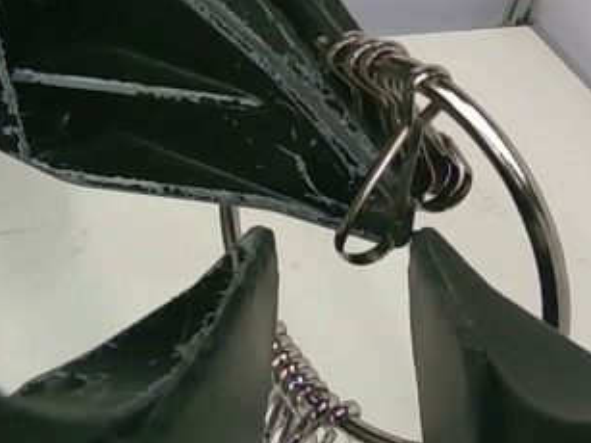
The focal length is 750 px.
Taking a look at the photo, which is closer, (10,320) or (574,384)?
(574,384)

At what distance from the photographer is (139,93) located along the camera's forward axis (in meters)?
0.141

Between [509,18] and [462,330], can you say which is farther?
[509,18]

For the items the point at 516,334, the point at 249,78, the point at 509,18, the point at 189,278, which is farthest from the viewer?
the point at 509,18

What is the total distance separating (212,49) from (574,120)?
74.4 centimetres

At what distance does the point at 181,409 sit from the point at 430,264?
6.3cm

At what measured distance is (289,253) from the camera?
611mm

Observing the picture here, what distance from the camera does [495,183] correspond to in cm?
70.4

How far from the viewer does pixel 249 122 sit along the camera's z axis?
0.452ft

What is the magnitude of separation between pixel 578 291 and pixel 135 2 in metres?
0.572

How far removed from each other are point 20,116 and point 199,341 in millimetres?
77

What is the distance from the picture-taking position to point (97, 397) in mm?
70

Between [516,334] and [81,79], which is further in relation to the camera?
[81,79]

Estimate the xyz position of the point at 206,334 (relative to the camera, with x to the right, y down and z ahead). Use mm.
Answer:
(-11, 13, 93)

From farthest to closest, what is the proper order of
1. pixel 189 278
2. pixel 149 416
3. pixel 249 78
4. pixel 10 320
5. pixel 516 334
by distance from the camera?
1. pixel 189 278
2. pixel 10 320
3. pixel 249 78
4. pixel 516 334
5. pixel 149 416

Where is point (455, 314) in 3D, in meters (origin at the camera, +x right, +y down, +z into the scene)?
(0.021, 0.012, 0.099)

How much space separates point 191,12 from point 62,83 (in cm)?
3.3

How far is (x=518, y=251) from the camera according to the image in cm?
64.9

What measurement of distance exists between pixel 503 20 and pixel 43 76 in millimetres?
922

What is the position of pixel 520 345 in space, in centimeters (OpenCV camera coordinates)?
(2.6, 1.4, 8.8)

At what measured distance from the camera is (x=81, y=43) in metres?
0.141

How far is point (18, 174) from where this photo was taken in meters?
0.626

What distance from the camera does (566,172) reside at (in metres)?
0.733
